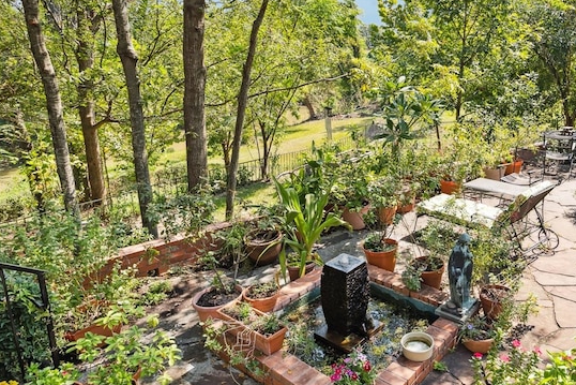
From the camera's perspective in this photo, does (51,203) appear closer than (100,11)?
Yes

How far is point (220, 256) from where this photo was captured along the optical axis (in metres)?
5.20

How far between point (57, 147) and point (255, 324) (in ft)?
14.9

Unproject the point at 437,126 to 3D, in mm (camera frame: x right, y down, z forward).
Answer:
(2987, -1311, 7719)

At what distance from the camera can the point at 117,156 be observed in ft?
46.3

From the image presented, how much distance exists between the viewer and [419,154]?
6.94 m

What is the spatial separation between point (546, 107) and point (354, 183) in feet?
28.0

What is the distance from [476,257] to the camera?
3.69 metres

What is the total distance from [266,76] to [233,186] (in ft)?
19.3

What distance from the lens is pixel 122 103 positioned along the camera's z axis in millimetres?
11043

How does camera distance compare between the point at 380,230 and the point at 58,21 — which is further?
the point at 58,21

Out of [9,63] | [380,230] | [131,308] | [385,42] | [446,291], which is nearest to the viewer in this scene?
[131,308]

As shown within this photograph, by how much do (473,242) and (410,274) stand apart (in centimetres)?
71

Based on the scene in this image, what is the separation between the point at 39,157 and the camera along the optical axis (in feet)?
27.4

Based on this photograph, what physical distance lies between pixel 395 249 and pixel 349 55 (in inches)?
237

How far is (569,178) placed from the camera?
758 cm

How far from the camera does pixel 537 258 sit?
4744mm

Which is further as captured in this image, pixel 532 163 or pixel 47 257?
pixel 532 163

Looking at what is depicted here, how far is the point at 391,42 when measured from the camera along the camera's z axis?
10345 millimetres

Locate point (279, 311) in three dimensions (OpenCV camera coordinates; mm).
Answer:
(-7, 1069, 4023)

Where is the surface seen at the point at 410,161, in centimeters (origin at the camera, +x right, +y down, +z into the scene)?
(206, -51, 655)

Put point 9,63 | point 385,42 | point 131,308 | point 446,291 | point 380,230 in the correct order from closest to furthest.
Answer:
point 131,308, point 446,291, point 380,230, point 9,63, point 385,42

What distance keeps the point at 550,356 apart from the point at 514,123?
313 inches
